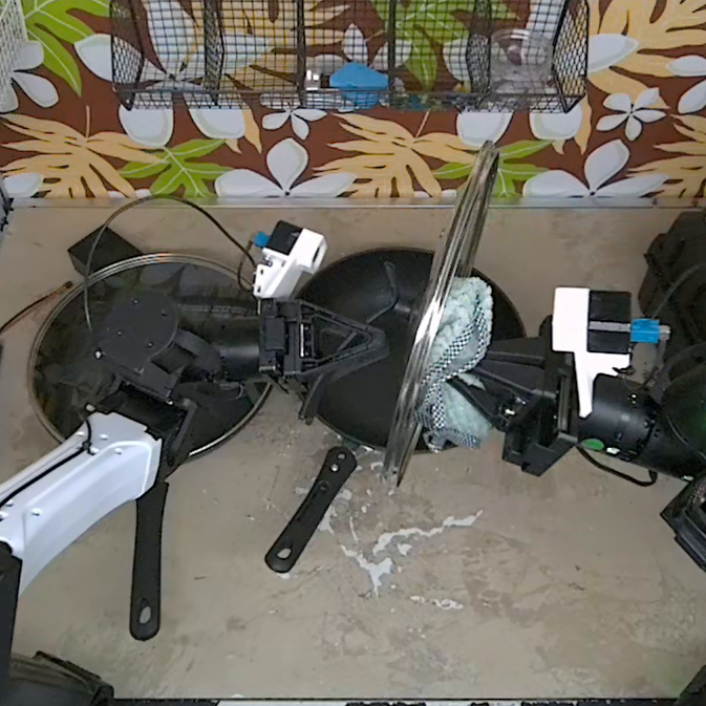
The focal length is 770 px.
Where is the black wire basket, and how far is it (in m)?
(308, 27), 0.992 m
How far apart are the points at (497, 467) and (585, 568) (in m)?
0.15
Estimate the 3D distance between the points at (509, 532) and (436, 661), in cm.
17.0
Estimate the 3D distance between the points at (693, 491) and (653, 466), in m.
0.03
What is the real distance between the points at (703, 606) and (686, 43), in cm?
71.6
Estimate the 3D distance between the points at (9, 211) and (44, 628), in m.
0.68
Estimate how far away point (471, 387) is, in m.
0.56
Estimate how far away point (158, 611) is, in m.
0.75
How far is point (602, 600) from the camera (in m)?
0.85
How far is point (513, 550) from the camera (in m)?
0.89
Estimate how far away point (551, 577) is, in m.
0.87
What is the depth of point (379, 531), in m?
0.90
